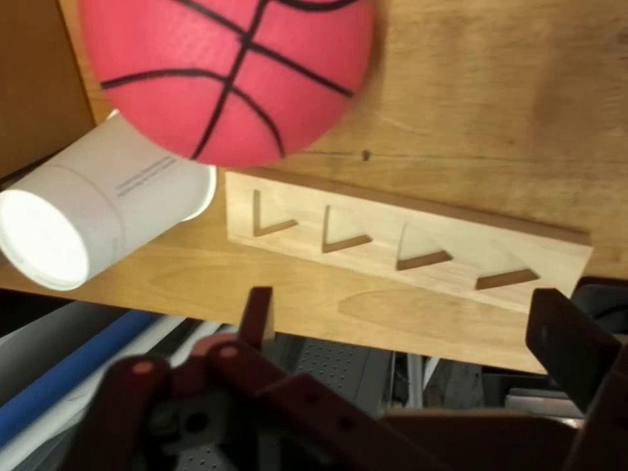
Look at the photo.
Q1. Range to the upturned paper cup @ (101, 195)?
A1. Approx. 24.6 centimeters.

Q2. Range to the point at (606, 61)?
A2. Approx. 21.8 centimeters.

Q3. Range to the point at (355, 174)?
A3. Approx. 28.8 centimeters.

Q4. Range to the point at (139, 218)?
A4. Approx. 26.3 centimeters.

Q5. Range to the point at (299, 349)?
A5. Approx. 113.3 centimeters.

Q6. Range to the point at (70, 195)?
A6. Approx. 23.8 centimeters.

